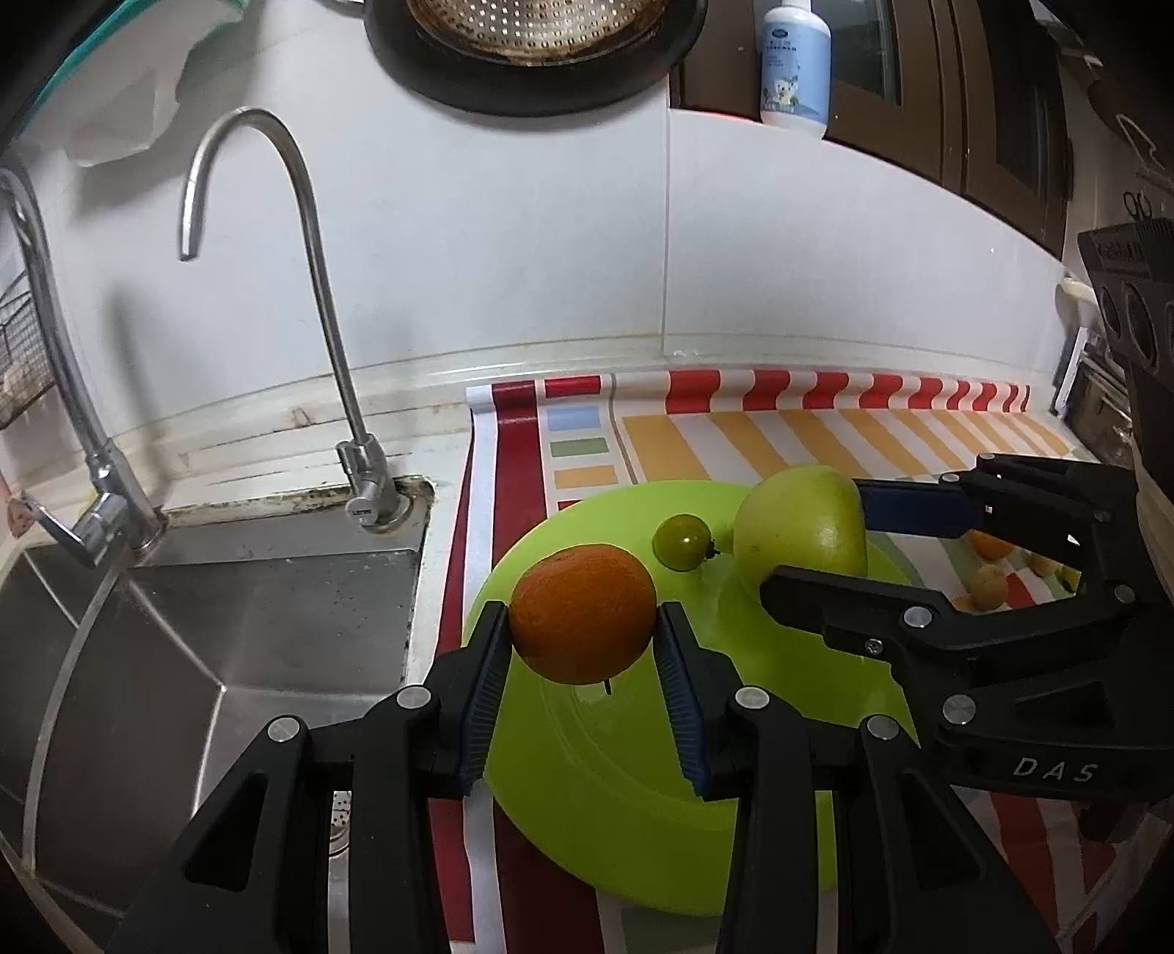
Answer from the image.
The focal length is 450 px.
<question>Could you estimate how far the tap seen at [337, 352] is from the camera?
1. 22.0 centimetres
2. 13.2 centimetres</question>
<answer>1</answer>
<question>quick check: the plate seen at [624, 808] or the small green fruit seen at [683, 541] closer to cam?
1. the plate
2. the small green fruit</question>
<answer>1</answer>
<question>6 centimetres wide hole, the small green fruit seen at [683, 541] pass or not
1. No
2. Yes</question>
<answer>2</answer>
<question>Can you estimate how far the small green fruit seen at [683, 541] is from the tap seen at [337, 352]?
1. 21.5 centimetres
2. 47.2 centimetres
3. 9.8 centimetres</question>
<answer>1</answer>
